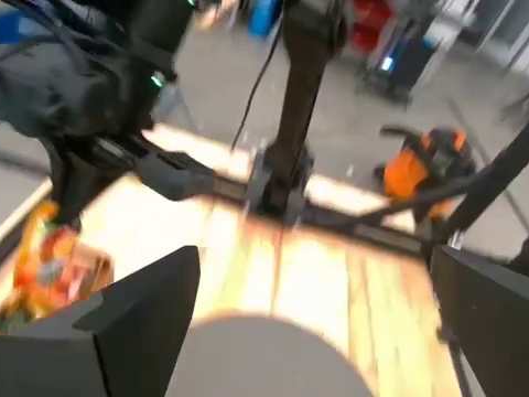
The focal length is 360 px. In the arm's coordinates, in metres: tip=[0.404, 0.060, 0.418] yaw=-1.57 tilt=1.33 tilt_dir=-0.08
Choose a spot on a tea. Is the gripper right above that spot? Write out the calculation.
Tea: pixel (50, 265)
Spot straight below the gripper: below the image
Gap right in the image ~ -0.150 m
Gap up in the image ~ 0.118 m
Image right, in the arm's axes = (cos(yaw), sin(yaw)) = (cos(-1.57), sin(-1.57)) = (0.001, -1.000)
Image up, in the arm's axes = (-sin(yaw), cos(yaw)) = (1.000, 0.001)
Move = gap right * image right + gap up * image up = -0.150 * (0.001, -1.000) + 0.118 * (1.000, 0.001) = (0.118, 0.150) m
Goal = tip + move = (0.404, 0.060) + (0.118, 0.150) = (0.522, 0.210) m
Distance to move = sqrt(0.118**2 + 0.150**2) = 0.191 m
Lined up (within 0.02 m)? 0.191 >= 0.02, so no
